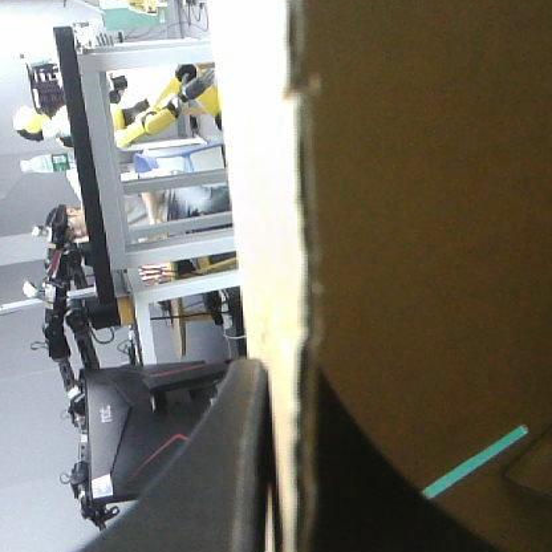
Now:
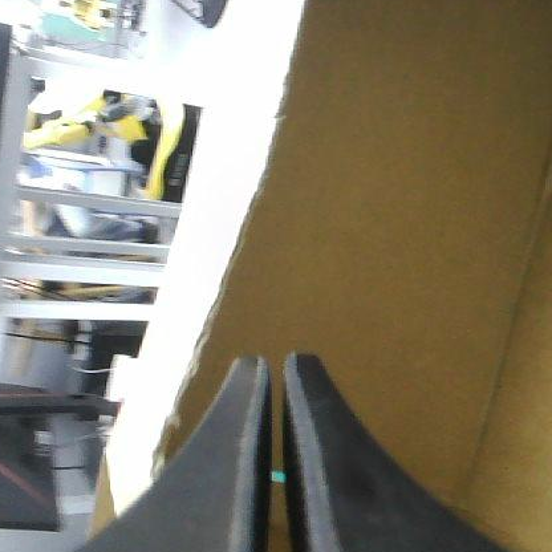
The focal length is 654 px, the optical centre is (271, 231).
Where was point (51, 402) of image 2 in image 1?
[211, 371]
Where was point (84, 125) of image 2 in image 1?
[167, 109]
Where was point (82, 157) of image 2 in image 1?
[178, 141]
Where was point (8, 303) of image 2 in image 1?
[148, 290]
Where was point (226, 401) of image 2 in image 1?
on the gripper
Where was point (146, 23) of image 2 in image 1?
out of view
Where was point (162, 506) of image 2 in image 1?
on the gripper
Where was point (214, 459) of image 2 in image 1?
on the gripper
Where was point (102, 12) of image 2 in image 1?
out of view
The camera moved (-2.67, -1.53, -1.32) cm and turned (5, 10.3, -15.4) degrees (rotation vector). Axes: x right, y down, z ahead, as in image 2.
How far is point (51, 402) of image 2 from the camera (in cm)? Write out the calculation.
In image 1: (211, 371)
Lens distortion: small
Without the rotation = (211, 371) rotated by (-5, -10.3, 15.4) degrees = (42, 399)
Disparity in x = 42 − 51 = -9 px, too small to triangulate
Estimated depth ≈ 179.1 cm
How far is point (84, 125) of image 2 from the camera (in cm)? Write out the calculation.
In image 1: (167, 109)
Lens distortion: small
Without the rotation = (167, 109) rotated by (-5, -10.3, 15.4) degrees = (76, 123)
Disparity in x = 76 − 84 = -8 px, too small to triangulate
Estimated depth ≈ 373.0 cm
